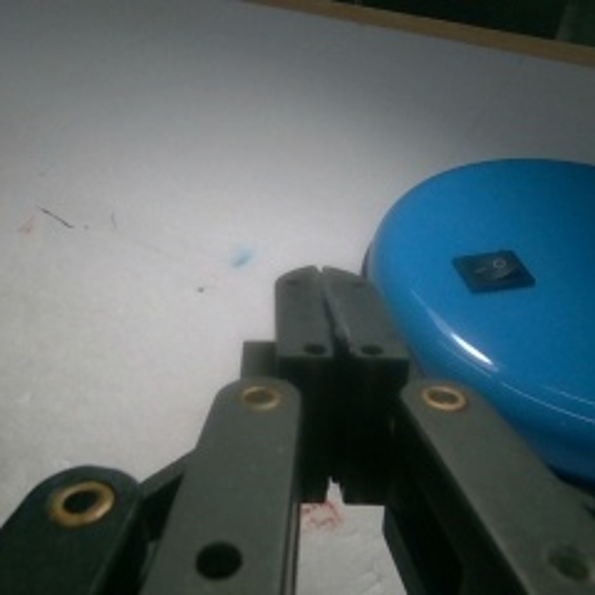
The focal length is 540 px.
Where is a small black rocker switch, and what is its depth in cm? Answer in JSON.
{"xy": [494, 271], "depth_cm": 16.8}
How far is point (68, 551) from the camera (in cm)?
5.0
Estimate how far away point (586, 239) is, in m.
0.181
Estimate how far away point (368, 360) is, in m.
0.076
